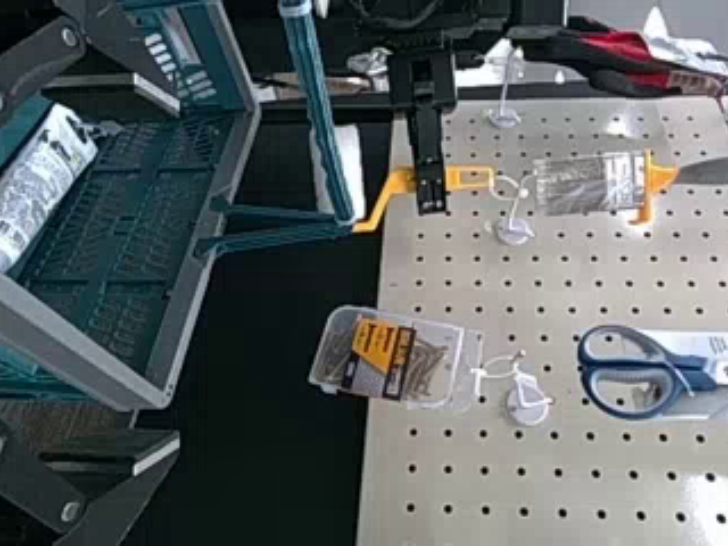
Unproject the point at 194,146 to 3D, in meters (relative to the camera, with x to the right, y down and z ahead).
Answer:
(-0.163, -0.123, 0.495)

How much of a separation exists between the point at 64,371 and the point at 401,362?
0.666ft

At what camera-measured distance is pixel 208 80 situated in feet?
1.644

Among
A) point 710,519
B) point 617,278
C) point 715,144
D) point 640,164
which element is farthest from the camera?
point 715,144

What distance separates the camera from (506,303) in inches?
18.22

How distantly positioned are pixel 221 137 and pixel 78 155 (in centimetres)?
12.4

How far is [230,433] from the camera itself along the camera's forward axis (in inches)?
17.78

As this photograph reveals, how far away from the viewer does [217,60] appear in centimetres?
47.1

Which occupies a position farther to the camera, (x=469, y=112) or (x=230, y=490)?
(x=469, y=112)

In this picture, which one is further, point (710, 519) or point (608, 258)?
point (608, 258)

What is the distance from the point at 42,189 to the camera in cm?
41.3

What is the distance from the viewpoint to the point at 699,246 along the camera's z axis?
18.26 inches

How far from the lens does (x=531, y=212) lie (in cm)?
51.6

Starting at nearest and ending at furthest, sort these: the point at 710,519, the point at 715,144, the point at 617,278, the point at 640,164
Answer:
the point at 710,519 < the point at 640,164 < the point at 617,278 < the point at 715,144

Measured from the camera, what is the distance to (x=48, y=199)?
1.372 ft

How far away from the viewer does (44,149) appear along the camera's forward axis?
0.421 metres

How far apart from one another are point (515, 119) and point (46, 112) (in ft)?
1.585

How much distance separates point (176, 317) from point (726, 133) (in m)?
0.617

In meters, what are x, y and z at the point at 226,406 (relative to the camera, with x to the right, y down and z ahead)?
(-0.125, 0.123, 0.467)

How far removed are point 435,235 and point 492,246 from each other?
0.060 meters

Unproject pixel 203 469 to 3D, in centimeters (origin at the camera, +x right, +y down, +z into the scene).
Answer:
(-13.7, 17.0, 43.7)

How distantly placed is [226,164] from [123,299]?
14.7cm

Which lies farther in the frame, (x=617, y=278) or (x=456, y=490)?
(x=617, y=278)
